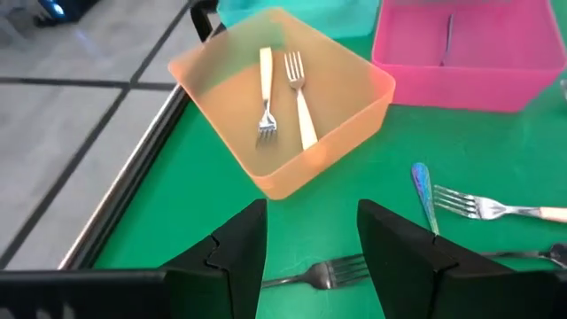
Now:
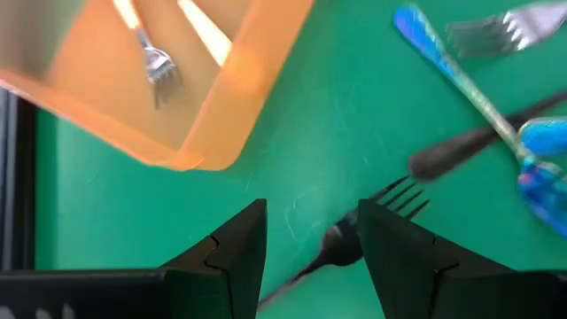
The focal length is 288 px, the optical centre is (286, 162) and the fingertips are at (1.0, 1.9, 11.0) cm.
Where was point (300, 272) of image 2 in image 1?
[289, 279]
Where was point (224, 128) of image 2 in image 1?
[290, 178]
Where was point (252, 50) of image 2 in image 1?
[325, 146]
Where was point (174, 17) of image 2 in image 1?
[289, 103]
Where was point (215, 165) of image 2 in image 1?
[274, 195]
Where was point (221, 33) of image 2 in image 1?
[312, 129]
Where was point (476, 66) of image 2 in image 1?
[442, 216]
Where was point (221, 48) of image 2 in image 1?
[308, 137]
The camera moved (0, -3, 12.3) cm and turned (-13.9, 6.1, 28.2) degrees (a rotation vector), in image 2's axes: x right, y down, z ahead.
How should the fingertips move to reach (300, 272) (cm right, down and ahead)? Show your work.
In image 1: (289, 279)
Lens distortion: small
Corrected for the turn = (289, 279) rotated by (13.9, -6.1, -28.2) degrees = (295, 199)
Disparity in y = 199 − 272 = -73 px
Pixels from centre = 199 − 162 = 37 px
Depth = (focal length × move down − pixels from centre × move ahead) / disparity = (288 × (-3) − 37 × 12.3) / (-73) = (-864 − 455.1) / (-73) = -1319.1 / (-73) = 18.1 cm
Right of the camera = (x − centre x) × depth / focal length = (300 − 286) × 18.1 / 288 = 0.9 cm
Down from the camera = (y − centre y) × depth / focal length = (272 − 162) × 18.1 / 288 = 6.9 cm
Offset = (right, down, depth) − fingertips = (0.9, 6.9, 18.1) − (1.0, 1.9, 11.0) = (-0.1, 5.0, 7.1) cm
Between the fingers? no
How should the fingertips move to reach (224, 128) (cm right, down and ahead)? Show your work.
In image 1: (290, 178)
Lens distortion: small
Corrected for the turn = (290, 178) rotated by (13.9, -6.1, -28.2) degrees = (250, 114)
Disparity in x = 250 − 224 = 26 px
Pixels from centre = 250 − 286 = -36 px
Depth = (focal length × move right − pixels from centre × move ahead) / disparity = (288 × 0 − (-36) × 12.3) / 26 = (0 − (-442.8)) / 26 = 442.8 / 26 = 17.0 cm
Right of the camera = (x − centre x) × depth / focal length = (224 − 286) × 17.0 / 288 = -3.7 cm
Down from the camera = (y − centre y) × depth / focal length = (128 − 162) × 17.0 / 288 = -2.0 cm
Offset = (right, down, depth) − fingertips = (-3.7, -2.0, 17.0) − (1.0, 1.9, 11.0) = (-4.7, -3.9, 6.0) cm
Between the fingers? no
